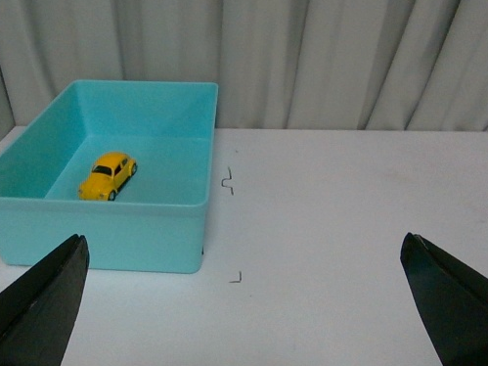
Are my finger tips less than 14 cm off from the teal bin seen at (185,207)? Answer: no
